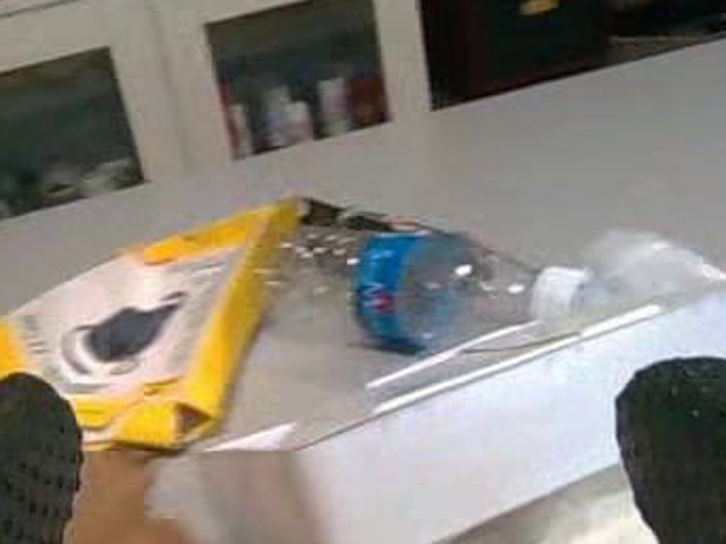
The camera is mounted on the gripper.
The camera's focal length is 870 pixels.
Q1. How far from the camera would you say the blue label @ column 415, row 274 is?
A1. It's about 36.9 cm away.

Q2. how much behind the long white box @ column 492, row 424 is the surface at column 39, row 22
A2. Around 85.7 cm, I think.

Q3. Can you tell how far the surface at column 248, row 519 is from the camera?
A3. About 22.8 cm.

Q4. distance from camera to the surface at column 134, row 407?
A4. Approximately 33.8 cm.

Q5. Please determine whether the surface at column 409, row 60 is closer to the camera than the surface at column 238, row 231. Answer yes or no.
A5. no

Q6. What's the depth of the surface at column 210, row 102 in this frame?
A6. It's 116.3 cm away.

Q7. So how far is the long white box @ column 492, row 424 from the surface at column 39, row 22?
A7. Estimated: 101.8 cm.

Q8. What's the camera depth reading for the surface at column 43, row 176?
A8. 113.3 cm or so.

